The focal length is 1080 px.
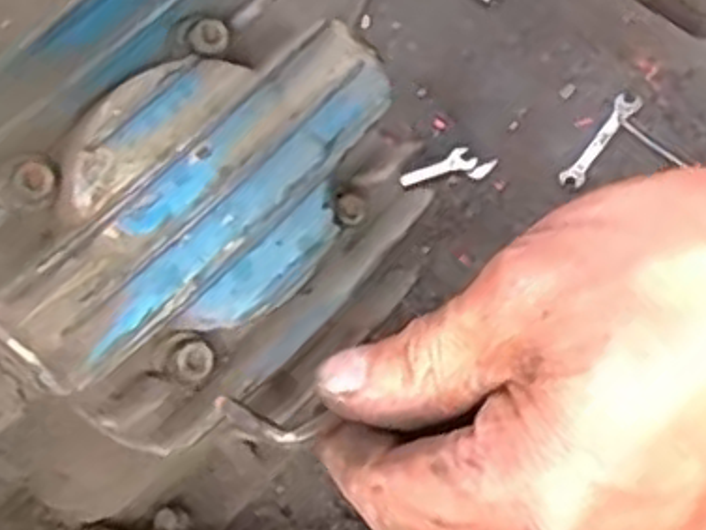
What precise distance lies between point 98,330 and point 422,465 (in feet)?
0.301

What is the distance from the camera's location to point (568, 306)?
0.677ft

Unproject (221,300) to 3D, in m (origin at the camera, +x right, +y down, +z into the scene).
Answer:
(-0.034, 0.009, 0.280)

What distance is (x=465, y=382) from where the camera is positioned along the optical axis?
23.0 cm

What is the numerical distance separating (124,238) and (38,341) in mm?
32

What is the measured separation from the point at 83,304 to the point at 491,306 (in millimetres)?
102

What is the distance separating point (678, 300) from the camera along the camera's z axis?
198 mm

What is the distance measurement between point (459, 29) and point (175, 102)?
42.59 inches

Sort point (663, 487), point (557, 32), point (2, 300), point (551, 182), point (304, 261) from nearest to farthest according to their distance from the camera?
point (663, 487)
point (2, 300)
point (304, 261)
point (551, 182)
point (557, 32)

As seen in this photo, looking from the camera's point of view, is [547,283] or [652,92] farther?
[652,92]

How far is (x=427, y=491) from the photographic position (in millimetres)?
217

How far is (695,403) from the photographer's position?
197 mm

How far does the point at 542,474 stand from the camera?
0.651ft

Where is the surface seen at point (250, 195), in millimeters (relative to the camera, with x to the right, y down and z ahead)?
(-27, -18, 284)

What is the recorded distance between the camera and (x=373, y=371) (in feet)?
0.805

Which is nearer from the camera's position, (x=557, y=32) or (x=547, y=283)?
(x=547, y=283)

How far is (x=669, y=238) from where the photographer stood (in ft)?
0.669

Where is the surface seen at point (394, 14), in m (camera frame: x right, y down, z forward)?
(0.051, -0.313, 1.341)

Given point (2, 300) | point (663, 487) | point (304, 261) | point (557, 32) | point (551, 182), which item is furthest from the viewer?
point (557, 32)

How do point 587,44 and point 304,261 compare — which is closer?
point 304,261

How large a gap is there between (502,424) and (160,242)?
104mm

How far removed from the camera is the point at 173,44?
0.297 m

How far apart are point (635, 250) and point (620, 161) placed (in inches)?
39.12
